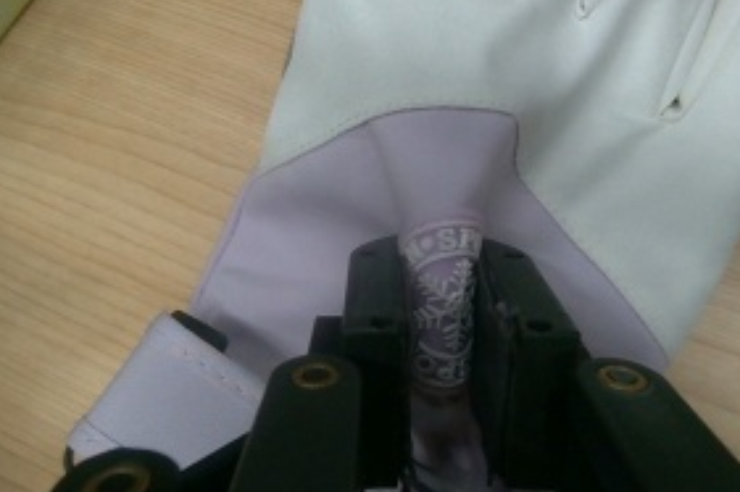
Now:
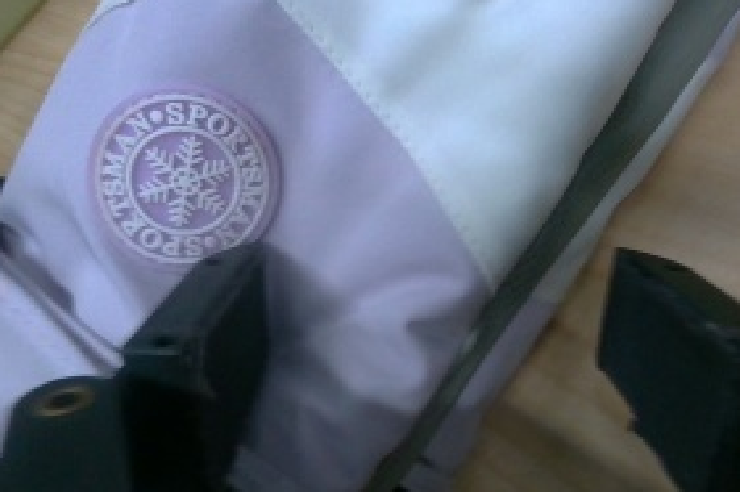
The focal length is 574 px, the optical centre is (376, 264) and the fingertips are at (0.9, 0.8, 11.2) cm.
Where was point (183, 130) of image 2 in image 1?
[455, 254]
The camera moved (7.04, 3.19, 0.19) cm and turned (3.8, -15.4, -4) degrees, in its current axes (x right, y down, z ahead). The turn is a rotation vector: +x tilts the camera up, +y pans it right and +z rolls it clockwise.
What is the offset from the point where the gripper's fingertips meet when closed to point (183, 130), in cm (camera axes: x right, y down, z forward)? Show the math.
Same point in image 1: (455, 254)
Lens distortion: small
With the camera's turn undone = (455, 254) rotated by (-3.8, 15.4, 4) degrees = (622, 305)
Shift in x = 622 − 183 = 439 px
Pixels from centre = 622 − 376 = 246 px
Depth = (focal length × move right − pixels from centre × move ahead) ÷ shift = (574 × 7.04 − 246 × 0.19) ÷ 439 = (4040.96 − 46.74) ÷ 439 = 3994.22 ÷ 439 = 9.1 cm
Right of the camera = (x − centre x) × depth ÷ focal length = (183 − 376) × 9.1 ÷ 574 = -3.1 cm
Down from the camera = (y − centre y) × depth ÷ focal length = (130 − 264) × 9.1 ÷ 574 = -2.1 cm
From the fingertips = (right, down, depth) − fingertips = (-3.1, -2.1, 9.1) − (0.9, 0.8, 11.2) = (-4.0, -2.9, -2.1) cm
Between the fingers? no
